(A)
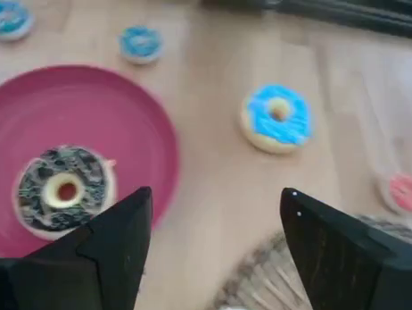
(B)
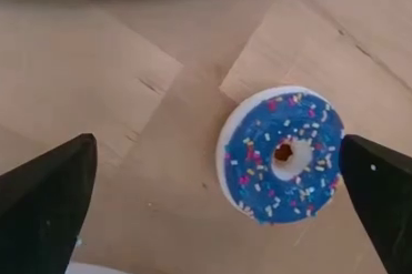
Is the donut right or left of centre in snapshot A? Left.
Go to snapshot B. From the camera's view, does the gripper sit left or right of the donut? Left.
